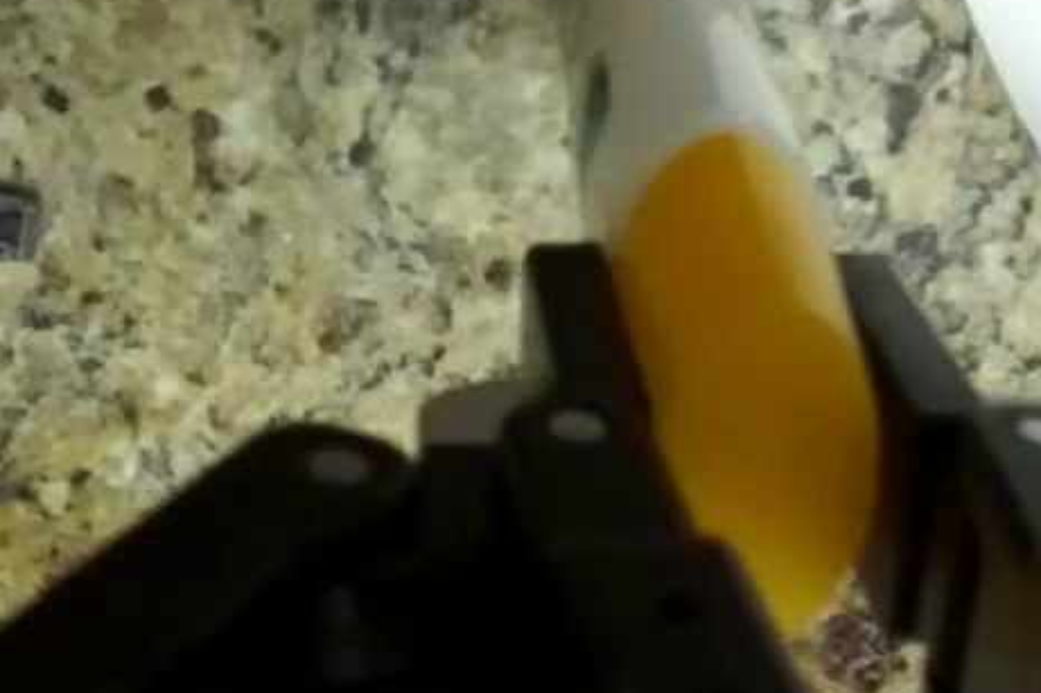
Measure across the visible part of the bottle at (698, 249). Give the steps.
Actual size ~ 2.2 cm
Edges: (615, 278), (818, 210)
Apparent size = sqrt((818 - 615)**2 + (278 - 210)**2) = 214 px
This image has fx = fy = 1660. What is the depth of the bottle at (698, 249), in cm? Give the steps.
Depth = focal length * actual size / apparent size = 1660 * 2.2 / 214 = 17.1 cm
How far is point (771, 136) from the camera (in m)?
0.17
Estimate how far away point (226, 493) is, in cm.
12.0
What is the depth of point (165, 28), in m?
0.26
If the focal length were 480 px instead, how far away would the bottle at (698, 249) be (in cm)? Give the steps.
Depth = focal length * actual size / apparent size = 480 * 2.2 / 214 = 4.9 cm
